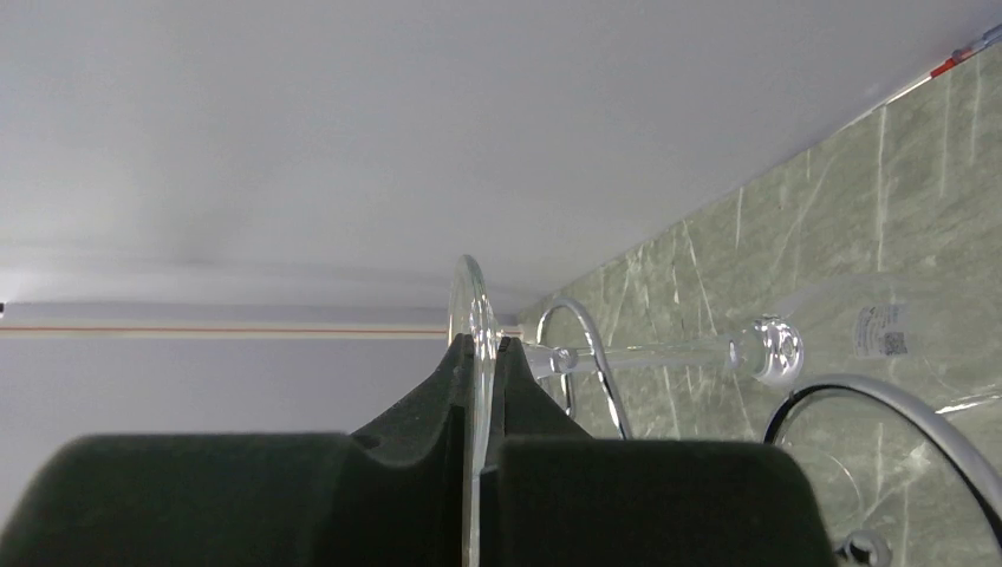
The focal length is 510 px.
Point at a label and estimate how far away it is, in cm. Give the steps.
Pixel: (882, 341)
Opposite edges: (879, 305), (881, 357)
Apparent span = √((881 − 879)² + (357 − 305)²) = 52 px
Actual span ≈ 4.1 cm
Distance = focal length × actual span / apparent span = 510 × 4.1 / 52 = 40.2 cm
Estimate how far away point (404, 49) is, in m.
0.336
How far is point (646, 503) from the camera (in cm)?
3.1
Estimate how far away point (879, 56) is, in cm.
36.7
